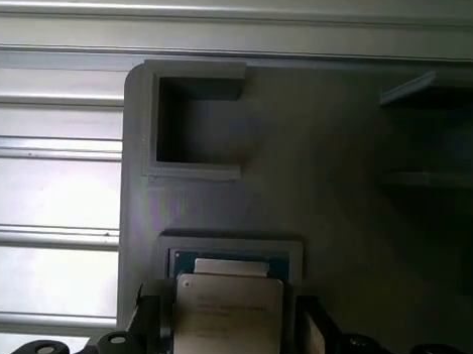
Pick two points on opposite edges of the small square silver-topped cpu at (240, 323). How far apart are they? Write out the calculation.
Actual size ≈ 4.1 cm
Endpoints: (175, 320), (280, 325)
Size in pixels = √((280 - 175)² + (325 - 320)²) = 105 px
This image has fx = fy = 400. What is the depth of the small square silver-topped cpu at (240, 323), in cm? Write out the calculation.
Depth = focal length × actual size / size in pixels = 400 × 4.1 / 105 = 15.6 cm
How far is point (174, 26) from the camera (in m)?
0.172
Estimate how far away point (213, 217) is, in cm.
16.7
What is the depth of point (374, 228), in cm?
16.7
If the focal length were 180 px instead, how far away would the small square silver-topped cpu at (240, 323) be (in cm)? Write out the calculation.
Depth = focal length × actual size / size in pixels = 180 × 4.1 / 105 = 7.0 cm
